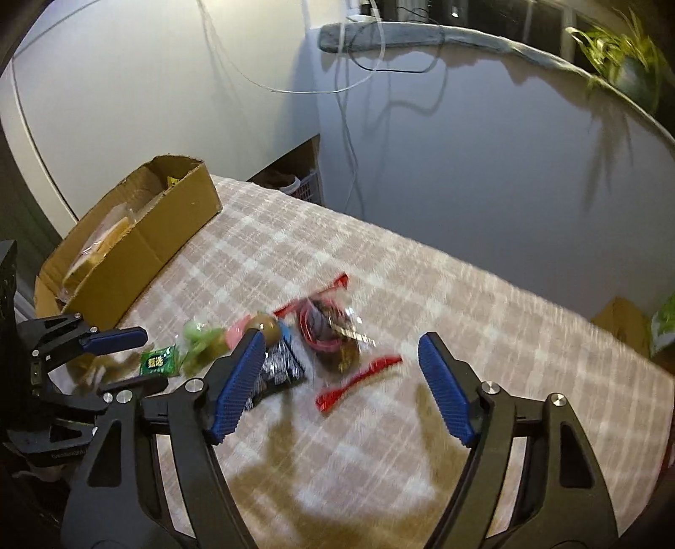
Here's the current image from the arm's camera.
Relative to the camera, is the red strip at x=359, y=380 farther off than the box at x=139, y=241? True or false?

false

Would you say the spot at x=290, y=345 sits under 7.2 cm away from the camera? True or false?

false

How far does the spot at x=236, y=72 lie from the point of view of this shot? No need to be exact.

39 cm

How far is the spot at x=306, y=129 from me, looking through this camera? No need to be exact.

64 cm

